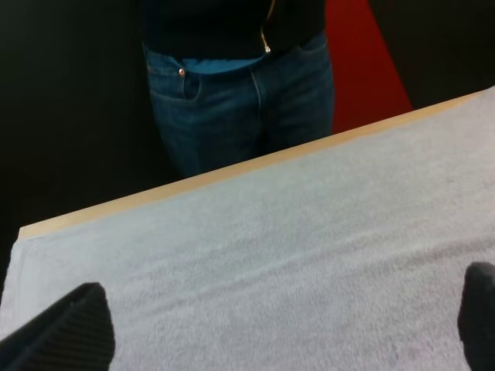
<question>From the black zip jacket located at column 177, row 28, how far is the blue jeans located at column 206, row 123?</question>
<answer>16.1 centimetres</answer>
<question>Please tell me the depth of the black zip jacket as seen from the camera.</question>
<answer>76.7 centimetres</answer>
